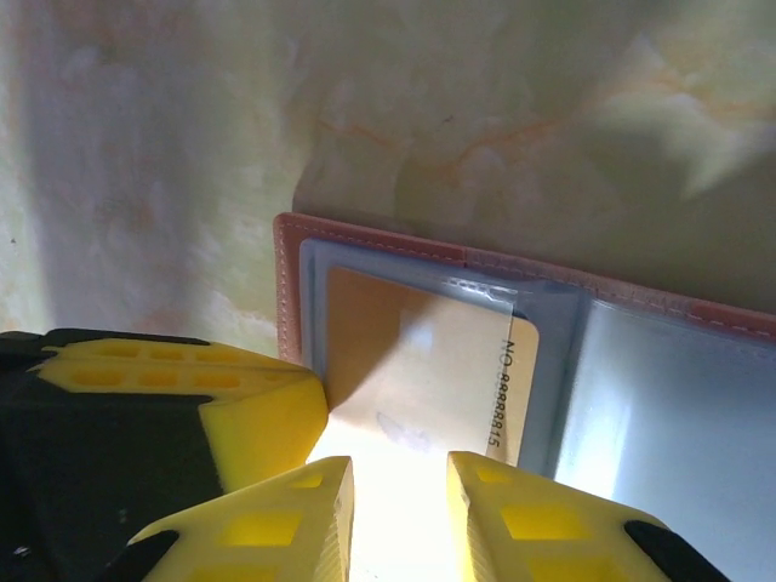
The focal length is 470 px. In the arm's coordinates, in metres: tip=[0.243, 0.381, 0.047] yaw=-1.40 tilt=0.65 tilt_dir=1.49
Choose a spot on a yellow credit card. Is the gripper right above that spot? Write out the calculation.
Yellow credit card: pixel (412, 364)
Spot straight below the gripper: (454, 426)
Error right in the picture: about -0.011 m
Error up in the picture: about 0.013 m
Picture right, in the arm's axes = (cos(yaw), sin(yaw)) = (cos(-1.40), sin(-1.40)) = (0.170, -0.985)
Picture up, in the arm's axes = (-sin(yaw), cos(yaw)) = (0.985, 0.170)
Move = error right * picture right + error up * picture up = -0.011 * (0.170, -0.985) + 0.013 * (0.985, 0.170) = (0.011, 0.013) m
Goal = tip + move = (0.243, 0.381) + (0.011, 0.013) = (0.254, 0.394) m
Length of the move = sqrt(0.011^2 + 0.013^2) = 0.017 m
Lined up (within 0.02 m)? 0.017 < 0.02, so yes
